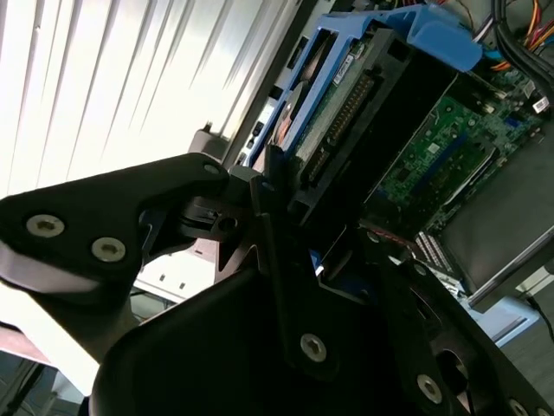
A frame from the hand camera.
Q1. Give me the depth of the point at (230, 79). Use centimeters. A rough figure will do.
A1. 45 centimeters or so.

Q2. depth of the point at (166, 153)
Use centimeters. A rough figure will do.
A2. Its depth is about 50 centimeters.

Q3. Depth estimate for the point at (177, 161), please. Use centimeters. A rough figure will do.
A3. Looks like 11 centimeters.

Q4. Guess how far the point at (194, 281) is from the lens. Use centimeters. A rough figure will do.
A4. I'd say 64 centimeters.

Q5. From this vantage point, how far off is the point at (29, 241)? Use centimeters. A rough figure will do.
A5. About 6 centimeters.

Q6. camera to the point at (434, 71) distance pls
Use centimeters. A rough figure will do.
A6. I'd estimate 10 centimeters.

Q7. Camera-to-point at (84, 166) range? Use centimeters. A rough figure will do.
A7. I'd say 52 centimeters.

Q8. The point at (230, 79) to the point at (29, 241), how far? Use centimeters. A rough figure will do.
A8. My estimate is 42 centimeters.

